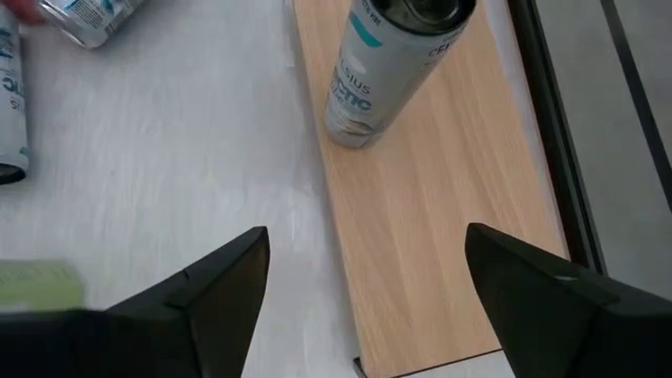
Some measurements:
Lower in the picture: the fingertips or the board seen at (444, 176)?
The fingertips
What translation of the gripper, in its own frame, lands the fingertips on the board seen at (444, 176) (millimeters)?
87 millimeters to the right, 43 millimeters down, 199 millimeters forward
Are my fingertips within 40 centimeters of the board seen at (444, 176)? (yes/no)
Yes
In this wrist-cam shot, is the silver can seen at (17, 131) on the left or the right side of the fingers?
Left
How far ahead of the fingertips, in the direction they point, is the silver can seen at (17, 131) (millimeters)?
~185 millimeters
